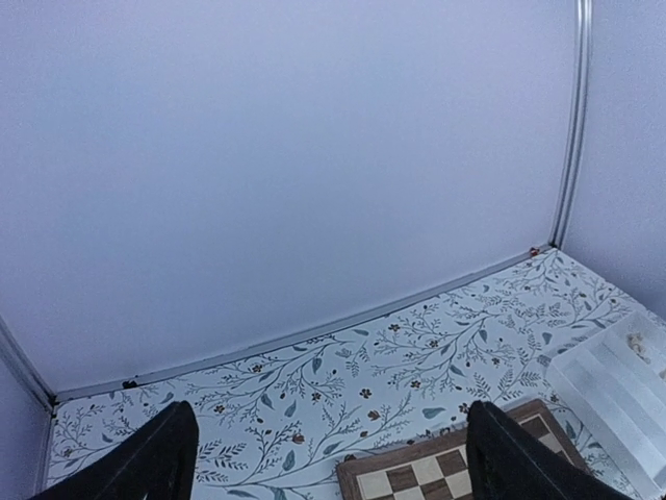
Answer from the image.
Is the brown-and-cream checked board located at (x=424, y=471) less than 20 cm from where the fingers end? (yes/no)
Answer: no
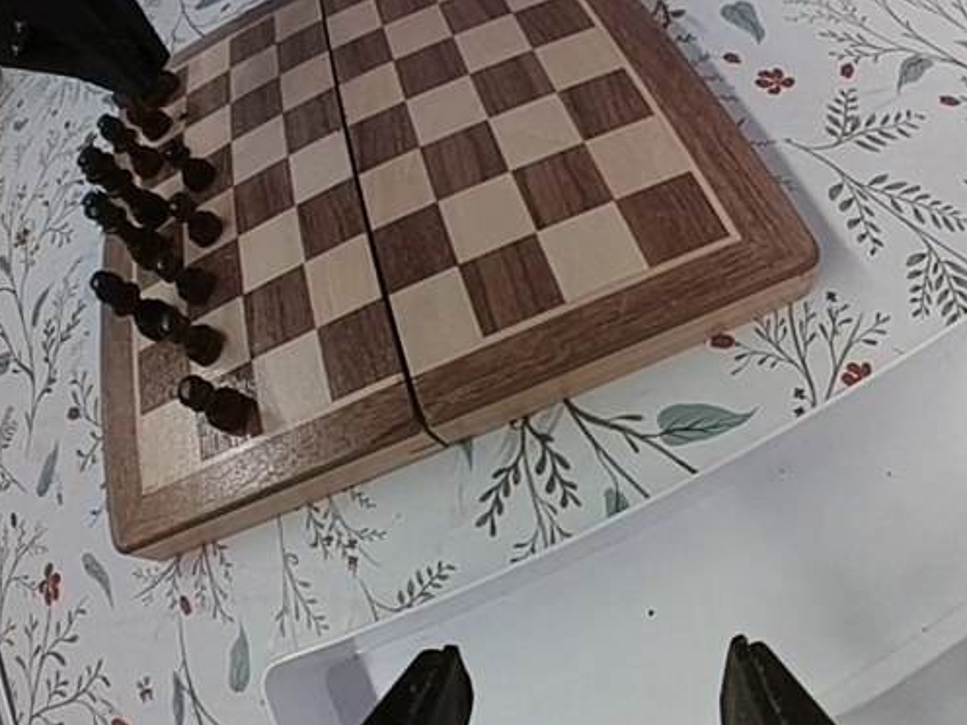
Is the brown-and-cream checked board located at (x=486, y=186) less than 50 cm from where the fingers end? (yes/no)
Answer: yes
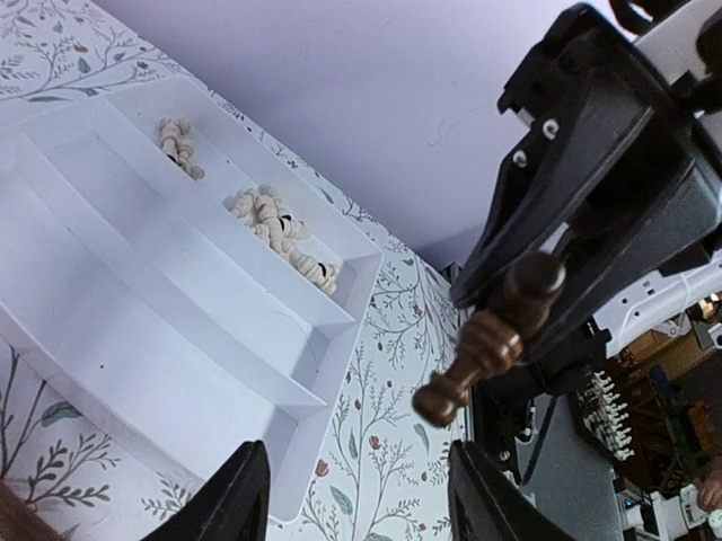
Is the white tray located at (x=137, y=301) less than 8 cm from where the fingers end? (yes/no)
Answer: no
